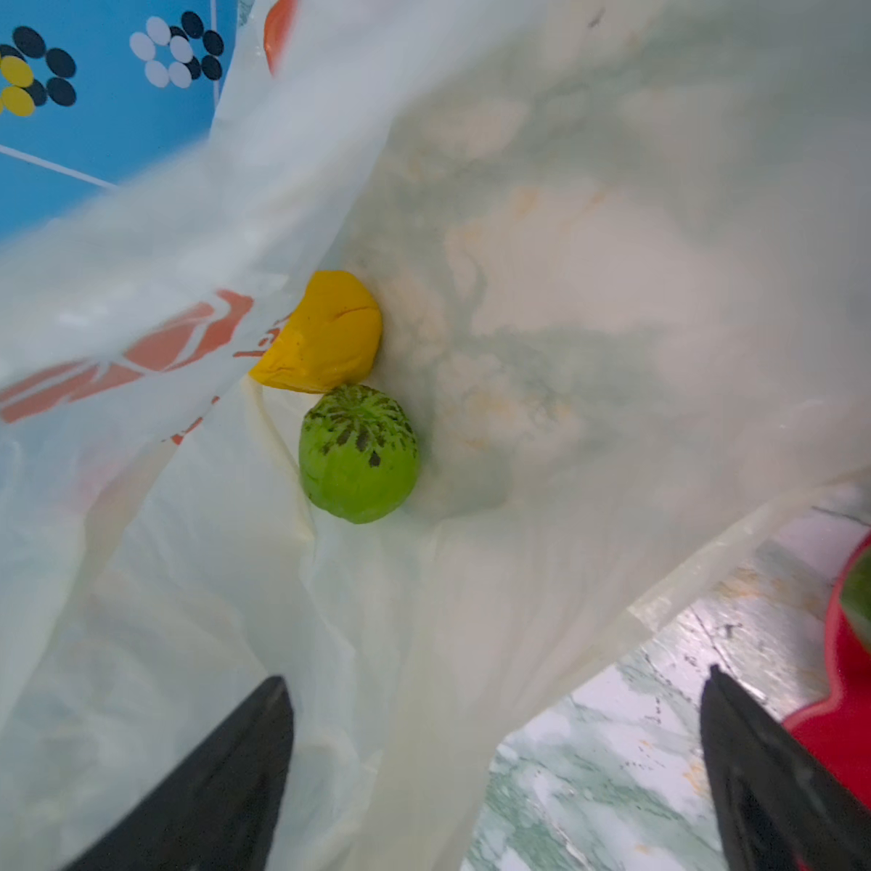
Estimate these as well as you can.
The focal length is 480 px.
How far ahead of your fingertips is the green fruit at (358, 453), counting only the way the gripper faces? Tell me briefly.
Approx. 153 millimetres.
How far ahead of your fingertips is the yellow fruit at (324, 332), counting only the way the gripper faces? Tell me briefly.
Approx. 203 millimetres.
Across and up/down, how far is the yellow fruit at (324, 332) from where the TCP is pointing? Tell me briefly.
Approximately 91 millimetres to the left and 8 millimetres up.
Quick one: is the green fruit at (358, 453) leftward of the tool tip?
Yep
